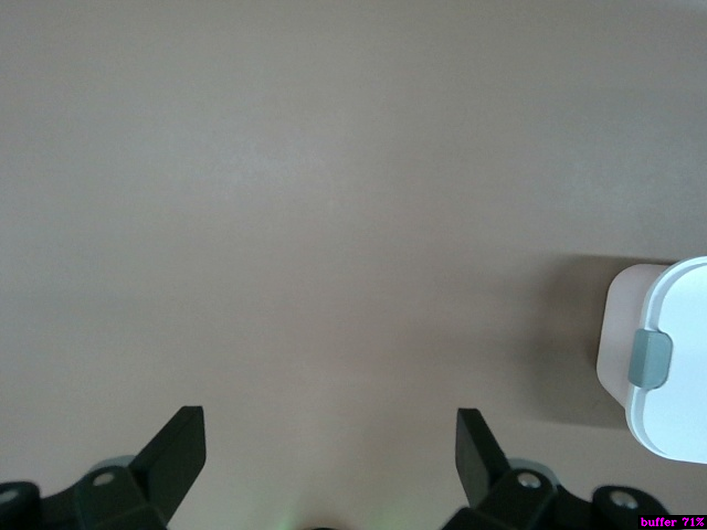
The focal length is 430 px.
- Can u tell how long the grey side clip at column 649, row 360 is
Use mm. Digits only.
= 68
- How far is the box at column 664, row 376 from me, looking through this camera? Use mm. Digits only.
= 469
